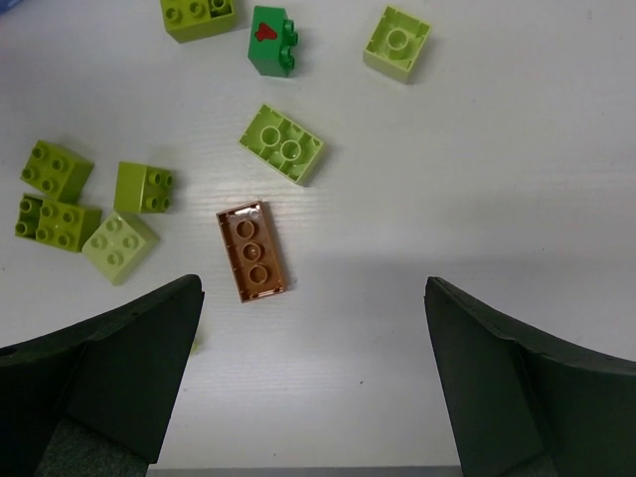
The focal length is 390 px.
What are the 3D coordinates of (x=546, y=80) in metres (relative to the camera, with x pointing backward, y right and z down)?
(-0.250, 0.142, -0.100)

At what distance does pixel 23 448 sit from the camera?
0.218ft

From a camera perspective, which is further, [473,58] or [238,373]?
[238,373]

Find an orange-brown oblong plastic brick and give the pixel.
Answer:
(250, 251)

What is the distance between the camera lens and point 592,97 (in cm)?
24.8

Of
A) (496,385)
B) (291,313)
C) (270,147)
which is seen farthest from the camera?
(291,313)

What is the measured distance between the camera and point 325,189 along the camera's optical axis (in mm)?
267

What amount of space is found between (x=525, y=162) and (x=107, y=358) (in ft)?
0.842

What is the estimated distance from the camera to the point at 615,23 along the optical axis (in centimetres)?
24.5

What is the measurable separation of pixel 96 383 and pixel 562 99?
0.946 ft

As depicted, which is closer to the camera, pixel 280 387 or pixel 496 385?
pixel 496 385

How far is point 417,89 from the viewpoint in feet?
0.845

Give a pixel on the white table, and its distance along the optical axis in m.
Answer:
(517, 179), 0.255 m

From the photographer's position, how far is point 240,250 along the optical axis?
0.869ft

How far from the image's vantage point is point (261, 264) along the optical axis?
26.6 cm

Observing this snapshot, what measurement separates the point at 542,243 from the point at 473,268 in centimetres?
4.7

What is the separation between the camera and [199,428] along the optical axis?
28.5 cm

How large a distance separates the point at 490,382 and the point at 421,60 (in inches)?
8.88

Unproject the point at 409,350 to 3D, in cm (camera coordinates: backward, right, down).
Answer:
(-26.8, 5.7, 7.9)
